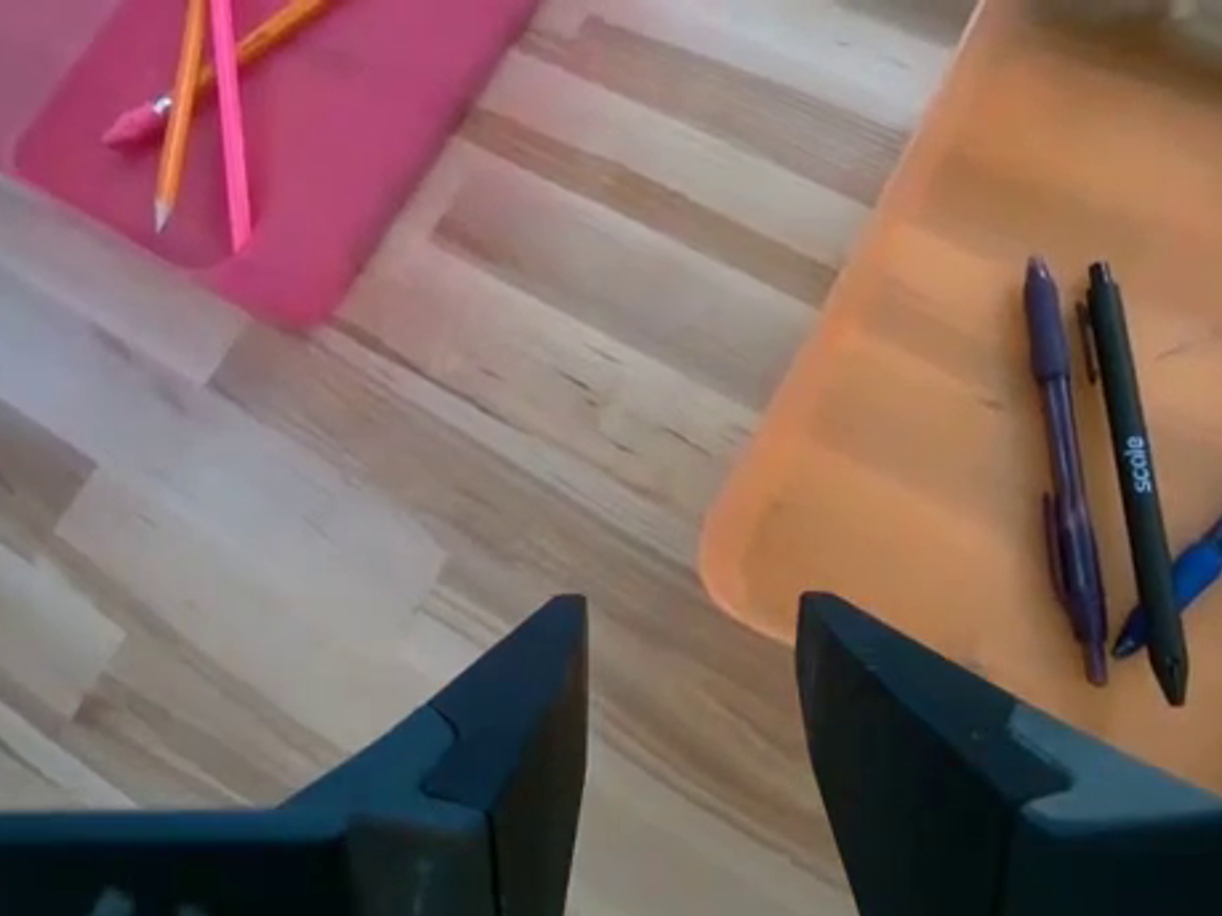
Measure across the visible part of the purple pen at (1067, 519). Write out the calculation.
Actual size ≈ 14.0 cm
Opposite edges: (1029, 262), (1092, 683)
Apparent size = √((1092 − 1029)² + (683 − 262)²) = 426 px
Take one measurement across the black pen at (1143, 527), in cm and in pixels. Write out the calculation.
Actual size ≈ 14.5 cm
Opposite edges: (1092, 265), (1178, 704)
Apparent size = √((1178 − 1092)² + (704 − 265)²) = 447 px
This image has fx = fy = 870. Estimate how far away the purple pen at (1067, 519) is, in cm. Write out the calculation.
Depth = focal length × actual size ÷ apparent size = 870 × 14.0 ÷ 426 = 28.6 cm
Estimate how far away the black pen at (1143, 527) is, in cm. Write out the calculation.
Depth = focal length × actual size ÷ apparent size = 870 × 14.5 ÷ 447 = 28.2 cm
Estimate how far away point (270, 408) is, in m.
0.32
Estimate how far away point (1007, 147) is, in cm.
31.2
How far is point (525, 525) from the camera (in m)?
0.30
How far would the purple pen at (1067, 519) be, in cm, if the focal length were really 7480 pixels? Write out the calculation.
Depth = focal length × actual size ÷ apparent size = 7480 × 14.0 ÷ 426 = 245.8 cm
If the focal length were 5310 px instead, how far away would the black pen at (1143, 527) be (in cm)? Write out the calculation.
Depth = focal length × actual size ÷ apparent size = 5310 × 14.5 ÷ 447 = 172.2 cm
